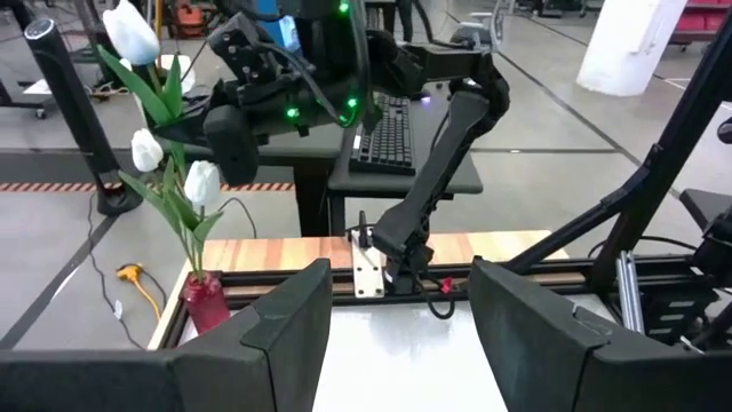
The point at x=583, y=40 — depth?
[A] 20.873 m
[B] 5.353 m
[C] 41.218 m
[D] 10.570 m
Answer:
B
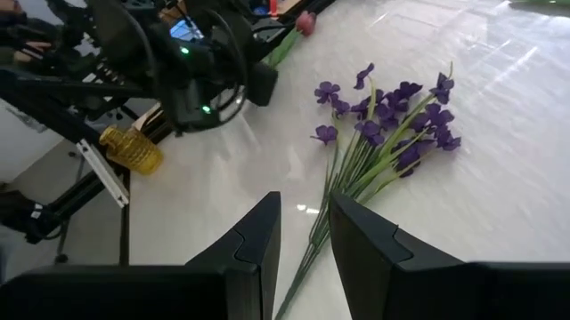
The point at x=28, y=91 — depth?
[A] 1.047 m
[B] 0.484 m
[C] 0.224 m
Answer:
B
